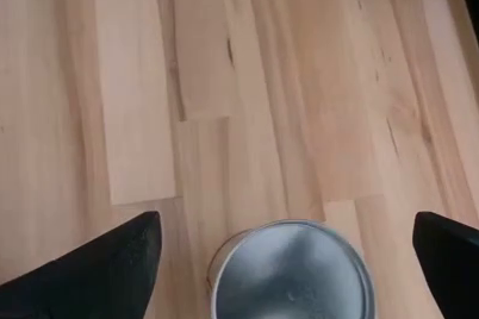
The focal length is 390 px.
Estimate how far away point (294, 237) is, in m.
0.163
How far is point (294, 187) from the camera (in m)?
0.269
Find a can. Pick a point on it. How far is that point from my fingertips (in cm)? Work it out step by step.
Where the fingertips would meet: at (296, 225), depth ≈ 10.9 cm
Can: at (287, 277), depth ≈ 15.9 cm
Ahead = object depth − fingertip depth = 15.9 − 10.9 = 5.0 cm
Right of the fingertips ≈ 0.1 cm
Down from the fingertips ≈ 3.0 cm
Total distance = √(ahead² + right² + down²) = √(5.0² + 0.1² + 3.0²) = 5.8 cm
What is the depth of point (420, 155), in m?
0.289
